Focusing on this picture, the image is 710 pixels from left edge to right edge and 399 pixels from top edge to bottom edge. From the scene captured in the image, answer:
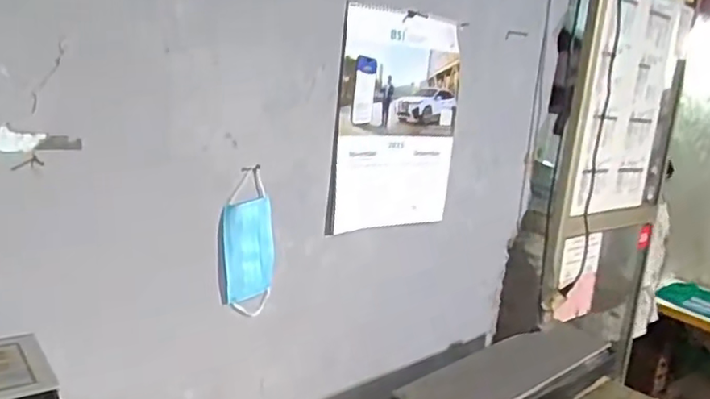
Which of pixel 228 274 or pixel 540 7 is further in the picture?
pixel 540 7

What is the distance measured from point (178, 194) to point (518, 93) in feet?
3.027

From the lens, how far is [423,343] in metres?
1.657

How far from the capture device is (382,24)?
3.825ft

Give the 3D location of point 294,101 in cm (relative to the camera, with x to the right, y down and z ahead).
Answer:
(-10.4, -16.8, 108.2)

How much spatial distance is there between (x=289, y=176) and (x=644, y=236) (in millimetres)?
1432

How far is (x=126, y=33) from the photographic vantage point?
0.864m

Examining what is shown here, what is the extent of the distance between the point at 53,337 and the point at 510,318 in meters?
1.218

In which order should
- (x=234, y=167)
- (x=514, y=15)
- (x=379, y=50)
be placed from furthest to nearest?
(x=514, y=15) → (x=379, y=50) → (x=234, y=167)

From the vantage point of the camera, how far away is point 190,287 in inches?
40.23

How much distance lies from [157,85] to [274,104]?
0.683 feet

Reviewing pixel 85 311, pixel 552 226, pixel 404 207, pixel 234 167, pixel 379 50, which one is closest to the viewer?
pixel 85 311

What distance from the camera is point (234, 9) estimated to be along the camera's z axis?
0.952 meters

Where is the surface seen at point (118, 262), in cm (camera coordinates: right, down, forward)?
(-34.8, 9.3, 92.6)

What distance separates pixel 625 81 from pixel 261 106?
113.1cm

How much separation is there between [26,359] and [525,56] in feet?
3.994

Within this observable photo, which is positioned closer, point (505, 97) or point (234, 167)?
point (234, 167)

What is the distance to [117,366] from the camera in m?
0.934

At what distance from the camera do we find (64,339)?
87.3cm

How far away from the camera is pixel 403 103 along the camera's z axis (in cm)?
124.3

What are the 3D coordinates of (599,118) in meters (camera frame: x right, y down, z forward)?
(0.608, -0.201, 1.568)

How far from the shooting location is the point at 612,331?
2267mm
